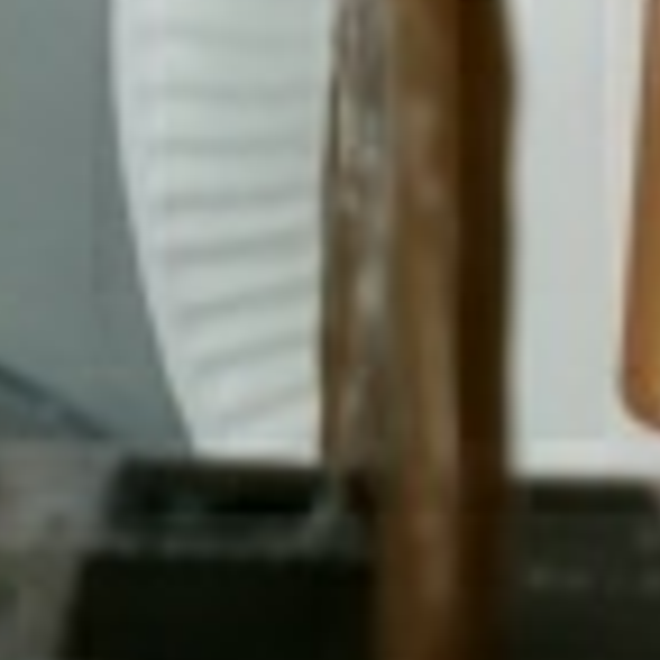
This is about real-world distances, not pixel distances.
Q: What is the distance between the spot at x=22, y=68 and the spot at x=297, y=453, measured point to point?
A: Somewhere around 9.7 centimetres.
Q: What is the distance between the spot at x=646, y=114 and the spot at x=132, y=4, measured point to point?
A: Somewhere around 8.7 centimetres.
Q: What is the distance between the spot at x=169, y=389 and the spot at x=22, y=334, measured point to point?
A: Somewhere around 4.0 centimetres.
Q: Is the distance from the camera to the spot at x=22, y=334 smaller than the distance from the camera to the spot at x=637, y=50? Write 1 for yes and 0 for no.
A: 0
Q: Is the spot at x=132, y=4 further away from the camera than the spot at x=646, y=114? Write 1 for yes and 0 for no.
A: 1
